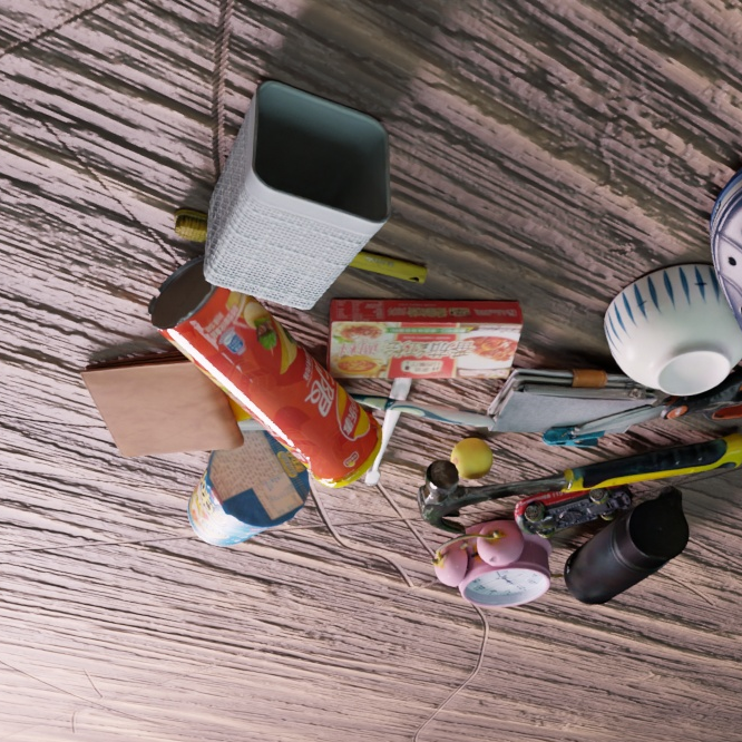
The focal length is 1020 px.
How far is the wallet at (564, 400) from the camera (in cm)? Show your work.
Edges: (499, 391), (665, 396)
Physical size across the view ≈ 14.7 cm
Size in pixels = √((665 - 499)² + (396 - 391)²) = 166 px
Depth = focal length · physical size / size in pixels = 1020 · 14.7 / 166 = 90.3 cm
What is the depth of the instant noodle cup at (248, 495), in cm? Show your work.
Edges: (190, 525), (301, 462)
Physical size across the view ≈ 12.0 cm
Size in pixels = √((301 - 190)² + (525 - 462)²) = 128 px
Depth = focal length · physical size / size in pixels = 1020 · 12.0 / 128 = 95.6 cm
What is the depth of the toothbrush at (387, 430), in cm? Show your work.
Edges: (404, 377), (367, 485)
Physical size across the view ≈ 10.5 cm
Size in pixels = √((404 - 367)² + (485 - 377)²) = 114 px
Depth = focal length · physical size / size in pixels = 1020 · 10.5 / 114 = 93.9 cm
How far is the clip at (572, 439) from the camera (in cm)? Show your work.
Edges: (543, 433), (603, 436)
Physical size across the view ≈ 5.4 cm
Size in pixels = √((603 - 543)² + (436 - 433)²) = 60 px
Depth = focal length · physical size / size in pixels = 1020 · 5.4 / 60 = 91.8 cm
